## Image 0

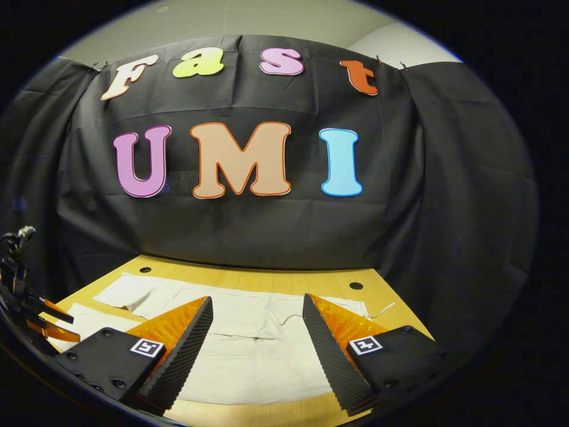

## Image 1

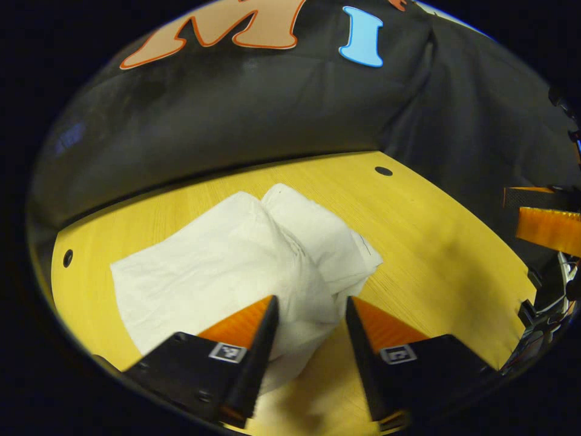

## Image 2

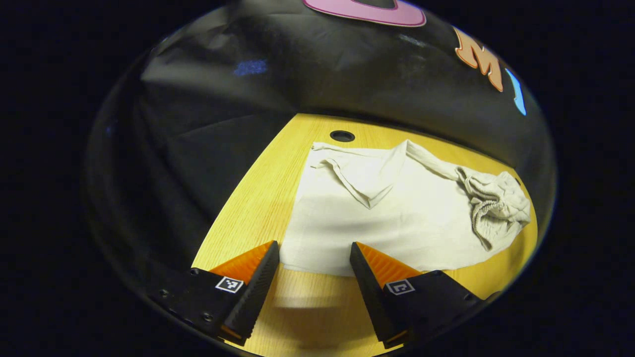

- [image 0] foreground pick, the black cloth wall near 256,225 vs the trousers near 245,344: the trousers
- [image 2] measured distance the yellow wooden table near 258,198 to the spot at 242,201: 2.2 centimeters
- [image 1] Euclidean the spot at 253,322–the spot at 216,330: 2.3 centimeters
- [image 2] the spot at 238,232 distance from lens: 15.8 centimeters
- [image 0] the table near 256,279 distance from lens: 63.3 centimeters
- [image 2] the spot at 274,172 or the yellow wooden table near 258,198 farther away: the spot at 274,172
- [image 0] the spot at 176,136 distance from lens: 48.0 centimeters
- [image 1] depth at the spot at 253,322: 9.4 centimeters
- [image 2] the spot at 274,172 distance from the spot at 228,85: 30.4 centimeters
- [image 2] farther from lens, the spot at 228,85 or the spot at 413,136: the spot at 413,136
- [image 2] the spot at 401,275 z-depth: 8.1 centimeters
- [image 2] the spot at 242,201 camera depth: 19.2 centimeters
